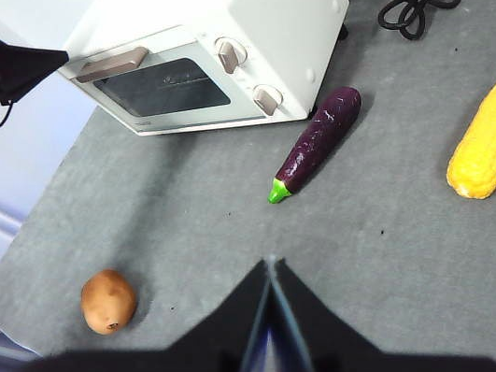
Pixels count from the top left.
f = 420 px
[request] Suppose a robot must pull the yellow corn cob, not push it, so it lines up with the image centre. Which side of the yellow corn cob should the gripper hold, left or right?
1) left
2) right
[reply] 1
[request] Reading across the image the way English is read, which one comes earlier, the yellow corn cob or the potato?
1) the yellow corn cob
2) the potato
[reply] 2
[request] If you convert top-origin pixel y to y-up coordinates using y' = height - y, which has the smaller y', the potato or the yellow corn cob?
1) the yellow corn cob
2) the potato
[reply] 2
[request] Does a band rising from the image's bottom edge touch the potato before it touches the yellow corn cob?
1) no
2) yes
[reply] 2
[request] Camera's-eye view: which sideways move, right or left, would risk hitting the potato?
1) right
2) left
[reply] 2
